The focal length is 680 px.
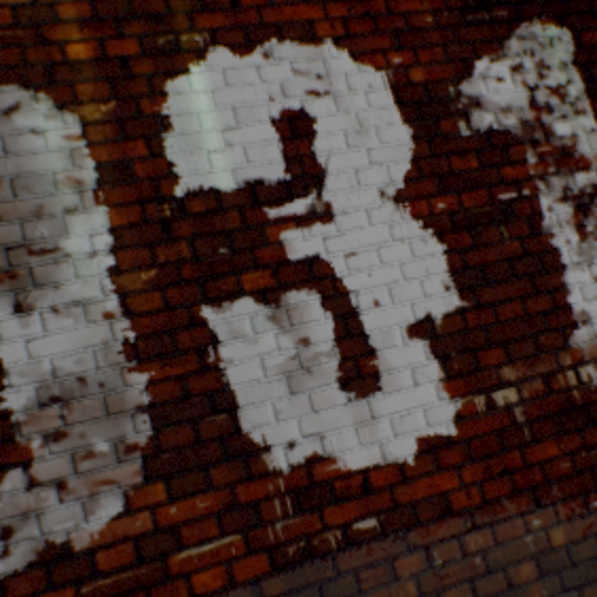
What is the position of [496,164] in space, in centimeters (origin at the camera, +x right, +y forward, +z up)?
(95, 325, 63)

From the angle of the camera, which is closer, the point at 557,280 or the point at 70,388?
the point at 70,388

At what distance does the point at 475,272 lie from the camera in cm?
308

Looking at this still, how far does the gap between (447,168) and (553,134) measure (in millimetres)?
628

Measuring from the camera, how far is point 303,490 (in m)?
2.66

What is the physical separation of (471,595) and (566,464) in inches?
28.6

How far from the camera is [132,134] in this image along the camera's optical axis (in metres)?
2.89

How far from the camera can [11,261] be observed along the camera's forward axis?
8.70ft

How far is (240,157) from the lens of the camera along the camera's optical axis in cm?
297

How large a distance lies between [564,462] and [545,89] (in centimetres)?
184

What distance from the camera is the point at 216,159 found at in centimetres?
294

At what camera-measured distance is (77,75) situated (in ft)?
9.53

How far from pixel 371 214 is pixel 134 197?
1.02 m

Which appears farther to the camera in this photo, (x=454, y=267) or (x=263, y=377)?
(x=454, y=267)

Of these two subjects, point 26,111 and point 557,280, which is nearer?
point 26,111

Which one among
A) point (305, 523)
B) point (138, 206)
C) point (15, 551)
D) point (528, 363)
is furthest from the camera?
point (528, 363)

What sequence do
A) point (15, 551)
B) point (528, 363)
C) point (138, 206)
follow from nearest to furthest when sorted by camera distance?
point (15, 551), point (138, 206), point (528, 363)

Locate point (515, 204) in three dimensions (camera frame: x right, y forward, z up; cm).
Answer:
(104, 322, 44)

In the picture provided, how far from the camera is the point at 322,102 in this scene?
3.13 m

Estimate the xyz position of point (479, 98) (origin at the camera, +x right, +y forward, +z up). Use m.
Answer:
(0.88, 3.33, 0.96)

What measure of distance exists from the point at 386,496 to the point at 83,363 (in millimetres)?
1317

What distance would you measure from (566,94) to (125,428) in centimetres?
267

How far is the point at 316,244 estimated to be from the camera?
9.66 feet
